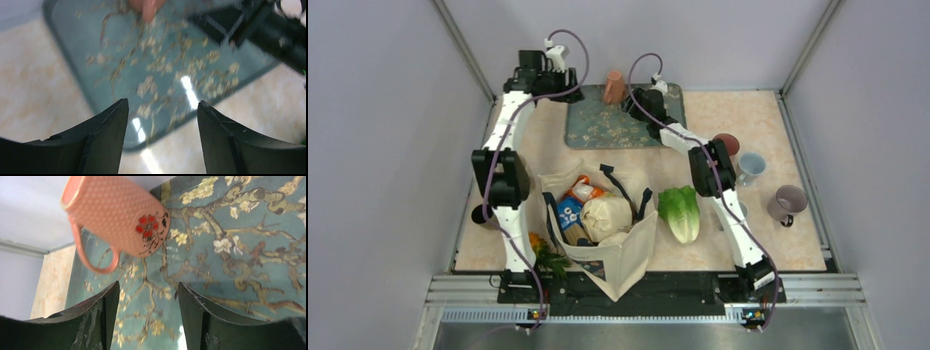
In this picture, how far from the camera is the spot at column 194, row 41? In centimetres, please. Reply in plain English.
=> Approximately 36.0 cm.
Given the spot at column 100, row 165 and the spot at column 281, row 152, return the one farther from the camera. Reply in plain English.
=> the spot at column 100, row 165
Which one is less deep in the scene, the spot at column 244, row 171 or the spot at column 42, row 80? Reply in plain English.
=> The closer one is the spot at column 244, row 171.
Check whether the distance from the camera to the spot at column 140, row 114 exceeds 23 cm.
=> yes
What's the spatial distance between the spot at column 42, row 80 and the spot at column 194, row 41? In centimetres, please. Reply in plain English.
=> ~28.4 cm
the depth at the spot at column 186, row 125? In centimetres, please. Reply in plain English.
=> Depth: 35.5 cm.
